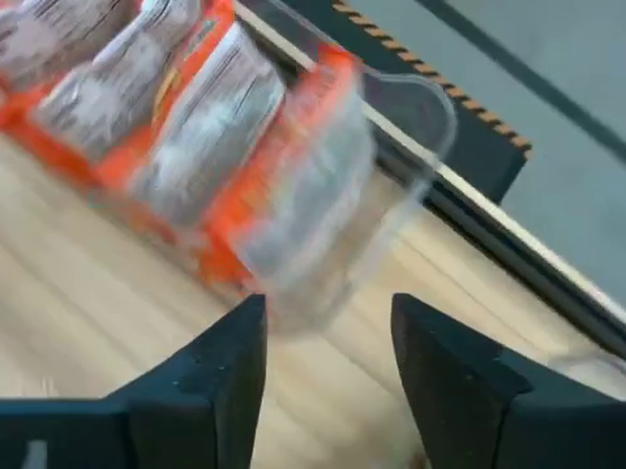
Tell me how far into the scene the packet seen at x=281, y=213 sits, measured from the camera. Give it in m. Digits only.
0.226

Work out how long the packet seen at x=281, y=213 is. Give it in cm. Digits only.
12.8

